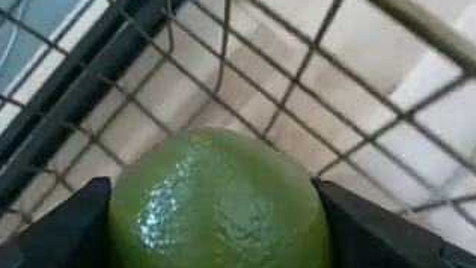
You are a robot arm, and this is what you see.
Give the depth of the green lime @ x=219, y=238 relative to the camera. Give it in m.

0.082 metres

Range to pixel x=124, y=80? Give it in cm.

22.5 centimetres

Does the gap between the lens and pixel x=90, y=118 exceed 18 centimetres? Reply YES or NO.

YES

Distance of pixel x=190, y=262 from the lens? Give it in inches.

3.2 inches

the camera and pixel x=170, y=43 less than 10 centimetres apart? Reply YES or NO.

NO

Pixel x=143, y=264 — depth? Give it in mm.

84 millimetres

